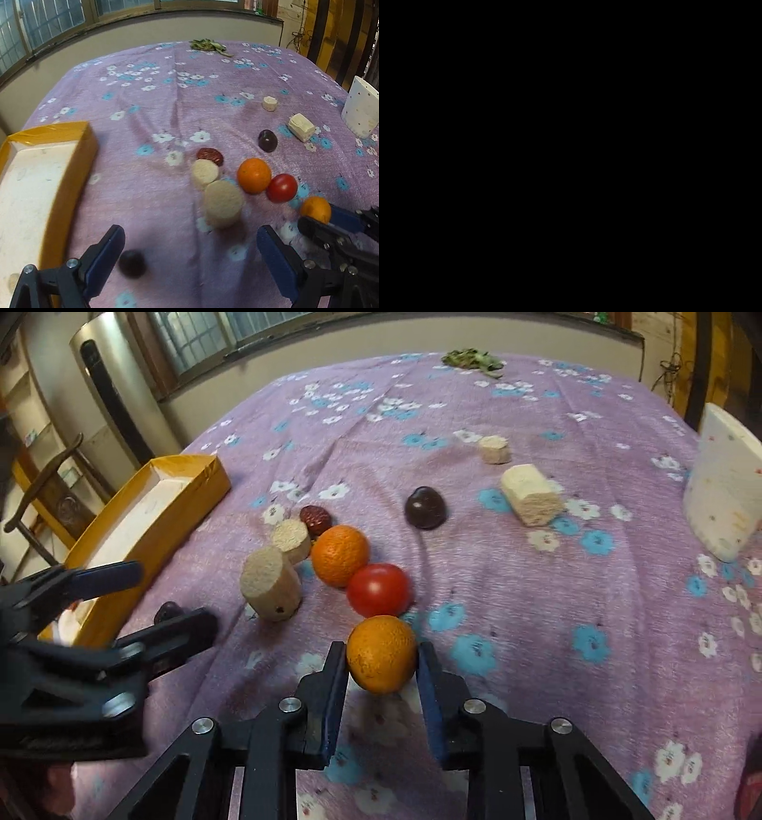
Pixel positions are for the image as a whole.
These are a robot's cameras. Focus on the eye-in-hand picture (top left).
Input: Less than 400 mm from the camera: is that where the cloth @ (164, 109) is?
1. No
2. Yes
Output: 2
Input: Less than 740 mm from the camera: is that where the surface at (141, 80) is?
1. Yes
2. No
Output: 1
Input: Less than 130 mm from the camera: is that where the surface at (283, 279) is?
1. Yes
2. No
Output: 1
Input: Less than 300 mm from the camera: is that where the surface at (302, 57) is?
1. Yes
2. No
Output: 2
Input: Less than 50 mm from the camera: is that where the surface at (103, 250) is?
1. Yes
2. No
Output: 2
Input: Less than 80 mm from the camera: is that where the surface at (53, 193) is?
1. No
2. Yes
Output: 1
